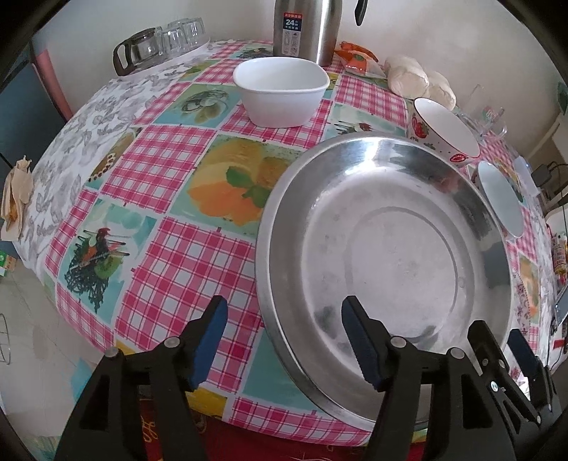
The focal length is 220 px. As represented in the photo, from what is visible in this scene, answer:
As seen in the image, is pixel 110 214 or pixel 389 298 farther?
pixel 110 214

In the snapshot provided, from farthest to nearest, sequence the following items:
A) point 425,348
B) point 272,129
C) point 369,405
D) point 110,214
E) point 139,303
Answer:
1. point 272,129
2. point 110,214
3. point 139,303
4. point 425,348
5. point 369,405

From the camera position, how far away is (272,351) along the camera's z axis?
0.15 m

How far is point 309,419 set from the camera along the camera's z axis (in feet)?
0.43

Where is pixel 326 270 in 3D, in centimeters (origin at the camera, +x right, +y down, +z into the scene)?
(3.0, 1.8, 14.8)

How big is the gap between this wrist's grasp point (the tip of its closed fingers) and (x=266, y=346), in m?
0.05

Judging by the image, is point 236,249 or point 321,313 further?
point 236,249

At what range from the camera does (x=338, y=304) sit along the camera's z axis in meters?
0.14

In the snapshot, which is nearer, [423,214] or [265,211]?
[265,211]

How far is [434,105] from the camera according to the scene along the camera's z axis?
0.21 metres

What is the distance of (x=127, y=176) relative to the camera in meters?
0.21

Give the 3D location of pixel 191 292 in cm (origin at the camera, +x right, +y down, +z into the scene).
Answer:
(-7.4, 4.0, 16.4)

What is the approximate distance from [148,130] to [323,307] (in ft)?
1.03

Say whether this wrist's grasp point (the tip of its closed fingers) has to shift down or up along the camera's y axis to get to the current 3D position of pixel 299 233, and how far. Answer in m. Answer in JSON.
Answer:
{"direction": "up", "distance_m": 0.042}

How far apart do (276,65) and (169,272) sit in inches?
11.15

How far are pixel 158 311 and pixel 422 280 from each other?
0.22 m

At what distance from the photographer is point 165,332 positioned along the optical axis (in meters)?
0.15

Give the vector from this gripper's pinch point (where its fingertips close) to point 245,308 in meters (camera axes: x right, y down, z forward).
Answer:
(-0.029, 0.016, 0.032)

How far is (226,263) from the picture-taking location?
176 millimetres

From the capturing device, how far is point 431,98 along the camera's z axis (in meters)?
0.27

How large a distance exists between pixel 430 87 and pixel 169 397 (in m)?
0.49

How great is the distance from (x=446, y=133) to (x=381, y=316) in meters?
0.28

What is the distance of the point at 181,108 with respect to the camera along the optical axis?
9.94 inches

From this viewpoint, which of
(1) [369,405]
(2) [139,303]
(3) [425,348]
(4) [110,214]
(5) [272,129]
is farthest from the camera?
(5) [272,129]

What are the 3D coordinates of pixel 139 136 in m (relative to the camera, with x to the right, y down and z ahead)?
(-0.203, -0.152, 0.232)

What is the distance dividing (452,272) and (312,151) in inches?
6.23

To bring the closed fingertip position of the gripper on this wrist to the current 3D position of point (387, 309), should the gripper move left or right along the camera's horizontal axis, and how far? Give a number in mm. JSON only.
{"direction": "right", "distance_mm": 75}
